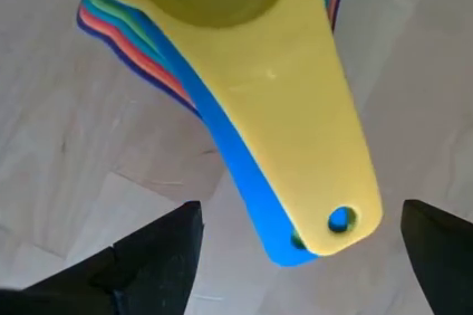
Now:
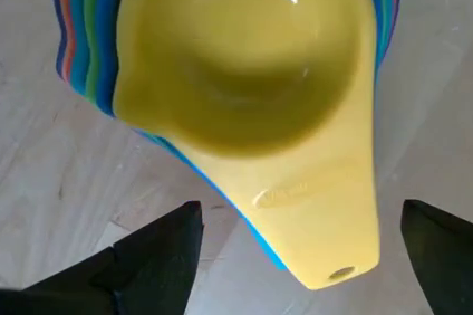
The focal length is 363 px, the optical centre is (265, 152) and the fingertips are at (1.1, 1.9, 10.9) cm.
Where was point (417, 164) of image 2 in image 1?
[382, 104]
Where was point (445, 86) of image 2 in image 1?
[399, 35]
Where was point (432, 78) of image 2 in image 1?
[387, 29]
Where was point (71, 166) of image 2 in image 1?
[73, 123]
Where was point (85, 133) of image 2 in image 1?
[84, 91]
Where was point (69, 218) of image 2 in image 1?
[72, 171]
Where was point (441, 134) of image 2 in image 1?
[399, 77]
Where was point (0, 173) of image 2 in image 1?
[6, 133]
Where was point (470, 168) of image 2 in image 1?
[426, 107]
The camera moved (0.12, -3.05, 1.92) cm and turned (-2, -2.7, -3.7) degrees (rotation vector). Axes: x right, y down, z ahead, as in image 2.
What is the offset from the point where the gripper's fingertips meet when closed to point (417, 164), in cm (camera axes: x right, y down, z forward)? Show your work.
Same point in image 1: (382, 104)
Lens distortion: small
With the camera's turn undone = (382, 104) rotated by (2, 2.7, 3.7) degrees = (405, 99)
Shift in y = 99 - 164 = -65 px
Pixels from centre = 99 - 152 = -53 px
Depth = (focal length · move down - pixels from centre · move ahead) / shift = (363 · (-3.05) - (-53) · 1.92) / (-65) = (-1107.15 - (-101.76)) / (-65) = -1005.39 / (-65) = 15.5 cm
Right of the camera = (x - centre x) · depth / focal length = (417 - 265) · 15.5 / 363 = 6.5 cm
Down from the camera = (y - centre y) · depth / focal length = (164 - 152) · 15.5 / 363 = 0.5 cm
Offset = (right, down, depth) - fingertips = (6.5, 0.5, 15.5) - (1.1, 1.9, 10.9) = (5.4, -1.4, 4.6) cm
Between the fingers? no
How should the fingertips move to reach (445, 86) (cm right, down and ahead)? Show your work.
Same point in image 1: (399, 35)
Lens distortion: small
With the camera's turn undone = (399, 35) rotated by (2, 2.7, 3.7) degrees = (428, 28)
Shift in y = 28 - 86 = -58 px
Pixels from centre = 28 - 152 = -124 px
Depth = (focal length · move down - pixels from centre · move ahead) / shift = (363 · (-3.05) - (-124) · 1.92) / (-58) = (-1107.15 - (-238.08)) / (-58) = -869.07 / (-58) = 15.0 cm
Right of the camera = (x - centre x) · depth / focal length = (445 - 265) · 15.0 / 363 = 7.4 cm
Down from the camera = (y - centre y) · depth / focal length = (86 - 152) · 15.0 / 363 = -2.7 cm
Offset = (right, down, depth) - fingertips = (7.4, -2.7, 15.0) - (1.1, 1.9, 10.9) = (6.3, -4.6, 4.1) cm
Between the fingers? no
